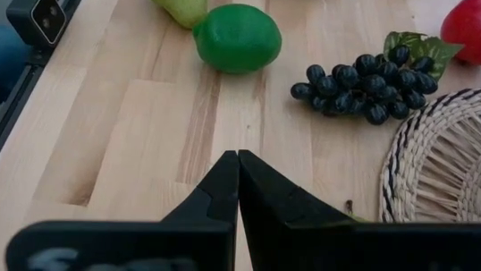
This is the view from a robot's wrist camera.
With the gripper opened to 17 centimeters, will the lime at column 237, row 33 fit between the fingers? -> yes
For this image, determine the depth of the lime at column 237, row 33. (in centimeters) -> 26.2 centimeters
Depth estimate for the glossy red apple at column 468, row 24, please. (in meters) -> 0.299 meters
